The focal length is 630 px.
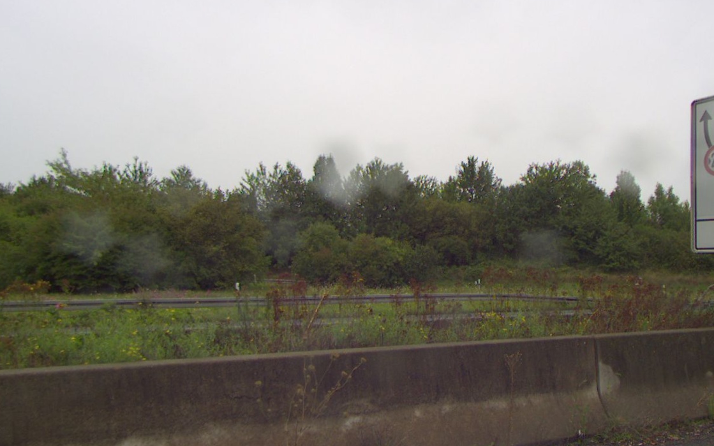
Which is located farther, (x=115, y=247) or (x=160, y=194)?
(x=160, y=194)

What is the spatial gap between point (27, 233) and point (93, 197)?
546 cm

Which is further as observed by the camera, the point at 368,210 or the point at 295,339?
the point at 368,210

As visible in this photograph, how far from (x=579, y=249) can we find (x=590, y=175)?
9958mm

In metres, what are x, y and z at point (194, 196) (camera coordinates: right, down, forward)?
(-9.65, -1.48, 37.37)

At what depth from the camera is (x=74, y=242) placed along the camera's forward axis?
1215 inches

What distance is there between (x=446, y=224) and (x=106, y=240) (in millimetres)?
37148

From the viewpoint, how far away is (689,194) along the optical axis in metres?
8.63

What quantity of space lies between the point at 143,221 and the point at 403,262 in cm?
1688

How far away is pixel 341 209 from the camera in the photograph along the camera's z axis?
65.8 m

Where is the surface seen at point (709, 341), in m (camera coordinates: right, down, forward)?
(3.47, 1.11, 6.11)

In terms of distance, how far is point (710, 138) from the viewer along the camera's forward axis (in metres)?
8.39

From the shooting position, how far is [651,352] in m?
5.73

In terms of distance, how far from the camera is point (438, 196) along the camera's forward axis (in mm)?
64341

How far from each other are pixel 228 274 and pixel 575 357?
3100cm

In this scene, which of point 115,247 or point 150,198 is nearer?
point 115,247

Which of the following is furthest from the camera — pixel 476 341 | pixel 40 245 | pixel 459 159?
pixel 459 159

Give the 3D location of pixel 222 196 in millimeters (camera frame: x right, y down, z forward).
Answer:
(-8034, -1515, 37641)

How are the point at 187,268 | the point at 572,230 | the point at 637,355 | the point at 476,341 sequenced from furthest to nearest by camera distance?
the point at 572,230
the point at 187,268
the point at 637,355
the point at 476,341

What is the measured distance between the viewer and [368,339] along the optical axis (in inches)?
202

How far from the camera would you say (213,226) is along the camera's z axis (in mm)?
35745

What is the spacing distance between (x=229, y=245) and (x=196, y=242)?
1904 millimetres

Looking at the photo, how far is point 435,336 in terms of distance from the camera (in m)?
5.43
